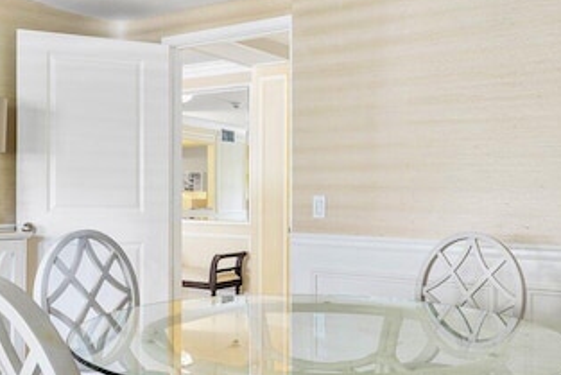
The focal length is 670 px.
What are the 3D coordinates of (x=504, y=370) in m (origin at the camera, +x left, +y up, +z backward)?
(-0.52, -0.43, -1.59)

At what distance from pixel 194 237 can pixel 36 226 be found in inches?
156

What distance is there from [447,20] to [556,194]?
3.10 ft

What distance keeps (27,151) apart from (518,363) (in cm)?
305

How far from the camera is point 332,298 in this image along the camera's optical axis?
2.63 metres

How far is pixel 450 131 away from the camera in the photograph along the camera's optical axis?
3.17 metres

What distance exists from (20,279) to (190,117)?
480 cm

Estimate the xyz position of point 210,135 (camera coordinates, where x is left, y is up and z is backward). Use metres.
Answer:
(0.87, 0.64, -8.24)

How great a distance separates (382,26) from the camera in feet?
11.0

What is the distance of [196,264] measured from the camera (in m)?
7.74

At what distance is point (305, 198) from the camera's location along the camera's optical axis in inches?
142

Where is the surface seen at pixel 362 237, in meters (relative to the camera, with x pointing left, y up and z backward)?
(-0.41, -0.25, -3.39)

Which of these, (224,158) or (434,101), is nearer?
(434,101)

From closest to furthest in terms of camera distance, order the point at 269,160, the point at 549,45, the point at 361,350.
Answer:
the point at 361,350, the point at 549,45, the point at 269,160

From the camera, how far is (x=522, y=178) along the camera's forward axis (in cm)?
299

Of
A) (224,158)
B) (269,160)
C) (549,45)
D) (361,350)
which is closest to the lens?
(361,350)

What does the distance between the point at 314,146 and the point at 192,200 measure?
4.75 meters

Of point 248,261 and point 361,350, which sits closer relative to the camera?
point 361,350

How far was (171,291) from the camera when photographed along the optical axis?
419cm

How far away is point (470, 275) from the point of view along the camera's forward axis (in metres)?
3.02

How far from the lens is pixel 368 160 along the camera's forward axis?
340 cm

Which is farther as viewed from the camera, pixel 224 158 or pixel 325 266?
pixel 224 158

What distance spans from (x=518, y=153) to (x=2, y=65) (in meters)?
2.89
